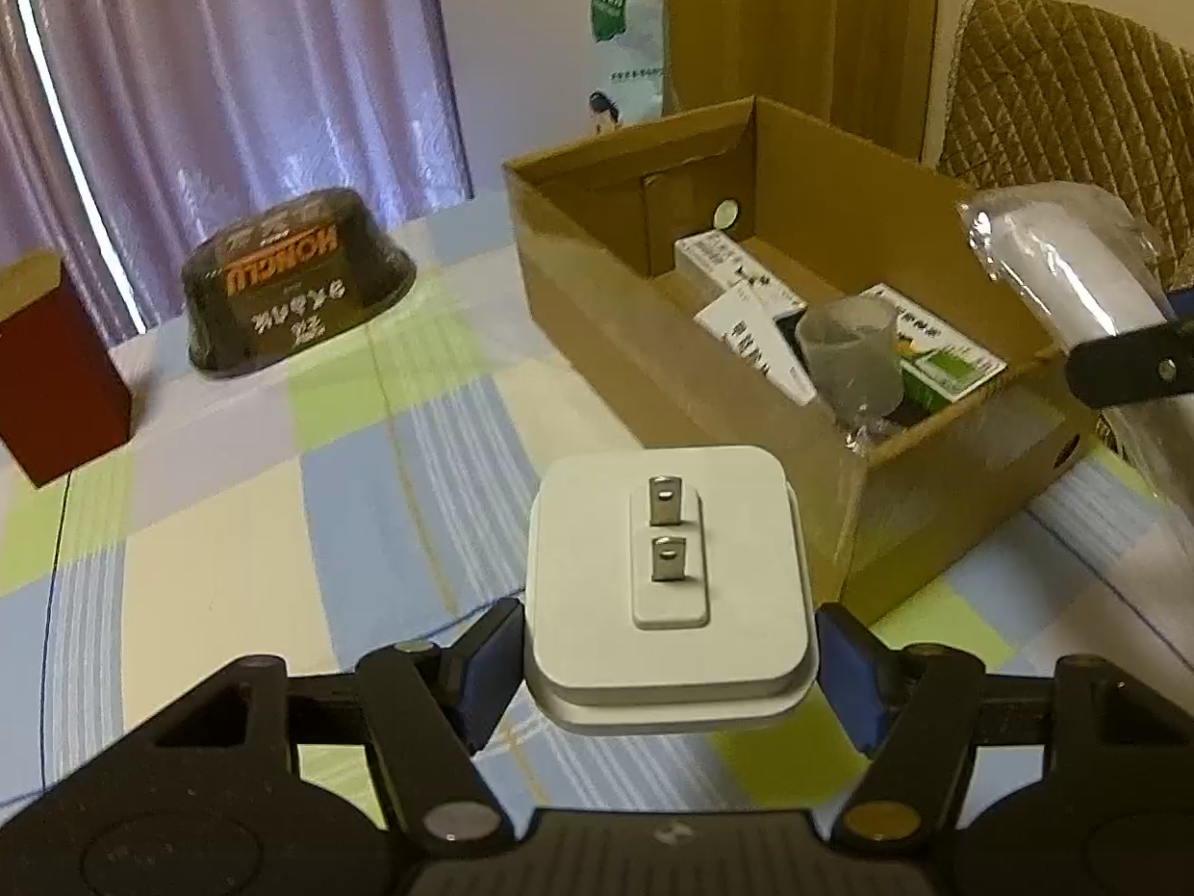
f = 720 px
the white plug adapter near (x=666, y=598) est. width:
2.2 inches
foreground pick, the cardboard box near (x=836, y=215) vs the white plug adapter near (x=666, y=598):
The white plug adapter
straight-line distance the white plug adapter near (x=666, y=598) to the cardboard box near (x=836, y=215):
16.7 inches
